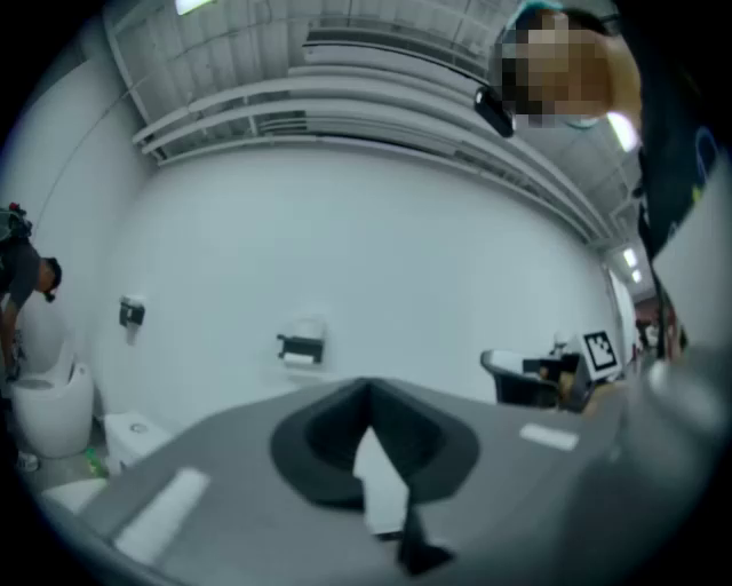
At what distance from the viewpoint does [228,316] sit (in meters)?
0.659

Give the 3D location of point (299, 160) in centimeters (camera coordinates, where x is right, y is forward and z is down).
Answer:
(-50.8, 104.9, -97.5)

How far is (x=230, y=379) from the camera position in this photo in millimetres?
576

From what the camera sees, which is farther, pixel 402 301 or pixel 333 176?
pixel 333 176

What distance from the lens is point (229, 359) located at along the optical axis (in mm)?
601

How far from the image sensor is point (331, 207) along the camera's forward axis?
927mm

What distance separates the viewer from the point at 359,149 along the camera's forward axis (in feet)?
3.874

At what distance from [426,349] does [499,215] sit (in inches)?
51.41

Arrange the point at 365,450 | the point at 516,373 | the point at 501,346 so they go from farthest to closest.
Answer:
1. the point at 501,346
2. the point at 365,450
3. the point at 516,373

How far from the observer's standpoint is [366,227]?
35.95 inches

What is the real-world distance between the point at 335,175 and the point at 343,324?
983 millimetres

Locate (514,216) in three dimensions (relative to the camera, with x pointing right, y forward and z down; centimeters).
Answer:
(133.8, 122.5, -68.9)

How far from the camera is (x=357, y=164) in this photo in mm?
1103

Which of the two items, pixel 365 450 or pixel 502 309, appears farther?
pixel 502 309

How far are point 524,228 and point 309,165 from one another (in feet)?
6.185

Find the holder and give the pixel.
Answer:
[299,346]

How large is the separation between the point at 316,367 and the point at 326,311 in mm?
239

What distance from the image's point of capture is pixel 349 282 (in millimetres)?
794
